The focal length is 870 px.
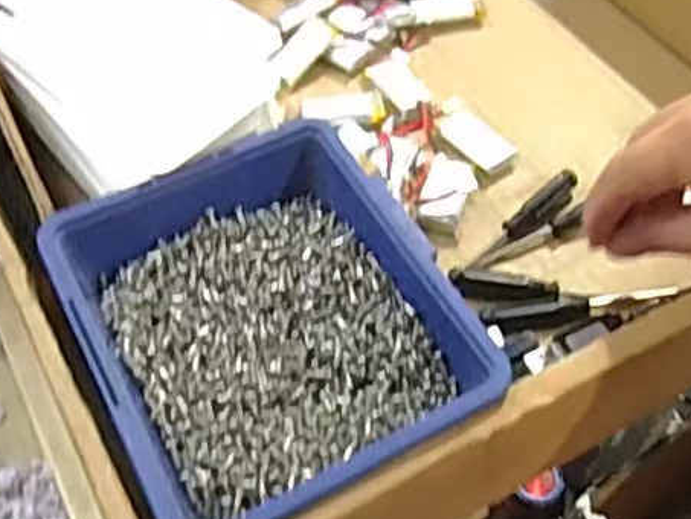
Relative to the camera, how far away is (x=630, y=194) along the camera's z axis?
315 mm

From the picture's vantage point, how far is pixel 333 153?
34.6 centimetres

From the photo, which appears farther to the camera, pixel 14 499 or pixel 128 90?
pixel 128 90

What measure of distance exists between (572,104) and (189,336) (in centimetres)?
24.0

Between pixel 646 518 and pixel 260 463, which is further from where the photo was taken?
pixel 646 518

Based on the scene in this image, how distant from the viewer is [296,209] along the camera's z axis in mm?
353

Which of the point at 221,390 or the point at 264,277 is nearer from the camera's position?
the point at 221,390

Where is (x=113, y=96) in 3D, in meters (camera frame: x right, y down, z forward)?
(-0.102, -0.072, 0.380)

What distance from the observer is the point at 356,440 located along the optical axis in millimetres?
292

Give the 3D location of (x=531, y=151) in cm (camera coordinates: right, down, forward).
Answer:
(9.3, -5.4, 42.9)

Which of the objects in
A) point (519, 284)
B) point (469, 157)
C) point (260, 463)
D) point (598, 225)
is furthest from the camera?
point (469, 157)

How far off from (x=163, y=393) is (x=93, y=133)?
128 millimetres

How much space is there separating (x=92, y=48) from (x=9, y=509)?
0.207 m

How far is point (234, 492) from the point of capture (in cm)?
28.2

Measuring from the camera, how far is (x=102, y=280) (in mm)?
336

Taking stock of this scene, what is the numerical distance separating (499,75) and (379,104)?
0.073 metres

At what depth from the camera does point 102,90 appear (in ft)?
1.257

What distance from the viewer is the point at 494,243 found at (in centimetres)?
39.3

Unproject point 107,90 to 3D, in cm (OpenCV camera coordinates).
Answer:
(-10.5, -7.5, 38.2)

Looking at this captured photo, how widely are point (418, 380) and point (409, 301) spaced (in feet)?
0.102

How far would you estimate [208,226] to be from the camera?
345 mm

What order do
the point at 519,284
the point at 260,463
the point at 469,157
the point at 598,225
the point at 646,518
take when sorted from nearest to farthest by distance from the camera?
the point at 260,463, the point at 598,225, the point at 519,284, the point at 469,157, the point at 646,518

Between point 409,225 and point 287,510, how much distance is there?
112 millimetres
